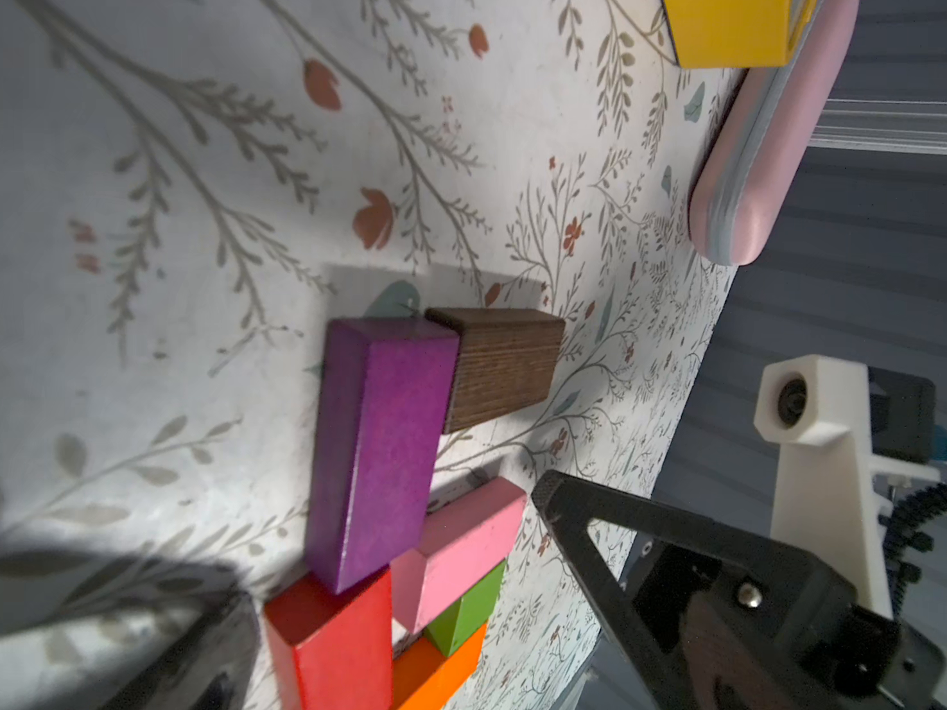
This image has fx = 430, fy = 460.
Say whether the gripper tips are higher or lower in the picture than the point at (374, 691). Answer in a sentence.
In the picture, the gripper tips appear higher than the point at (374, 691).
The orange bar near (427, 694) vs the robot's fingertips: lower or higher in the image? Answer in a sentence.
The orange bar near (427, 694) is lower in the image.
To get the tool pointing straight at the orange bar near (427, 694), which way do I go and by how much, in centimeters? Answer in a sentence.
For a straight-on approach to the orange bar near (427, 694), shift the end effector 1.7 centimetres left and 8.4 centimetres down.
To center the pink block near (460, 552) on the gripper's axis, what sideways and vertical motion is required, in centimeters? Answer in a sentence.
Aligning the claw with the pink block near (460, 552) in gripper coordinates takes 0.5 centimetres left and 2.3 centimetres down.
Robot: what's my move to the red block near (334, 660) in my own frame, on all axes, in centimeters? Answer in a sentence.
The move that takes the tool tip to the red block near (334, 660), in its own frame, is 3.5 centimetres left, 2.1 centimetres down and 0.3 centimetres forward.
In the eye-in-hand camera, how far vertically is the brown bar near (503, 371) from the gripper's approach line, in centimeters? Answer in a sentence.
For the arm to point straight at the brown bar near (503, 371), its up/down shift in the gripper's own frame is 3.2 centimetres up.
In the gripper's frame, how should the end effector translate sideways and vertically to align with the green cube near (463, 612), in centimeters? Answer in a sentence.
The sideways and vertical offset from the gripper's axis to the green cube near (463, 612) is 0.4 centimetres left and 5.7 centimetres down.
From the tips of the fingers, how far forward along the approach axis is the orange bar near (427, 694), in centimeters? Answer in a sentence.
The along-axis distance from the fingertips to the orange bar near (427, 694) works out to 3.0 centimetres.
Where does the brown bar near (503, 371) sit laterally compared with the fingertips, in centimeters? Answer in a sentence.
Seen from the wrist camera, the brown bar near (503, 371) is offset from the fingertips by 0.8 centimetres right.
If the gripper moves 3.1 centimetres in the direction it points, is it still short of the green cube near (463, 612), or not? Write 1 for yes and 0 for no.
1
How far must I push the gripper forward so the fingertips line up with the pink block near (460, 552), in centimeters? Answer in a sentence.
Moving straight along its axis, the tool tip reaches the level of the pink block near (460, 552) after 3.7 centimetres.
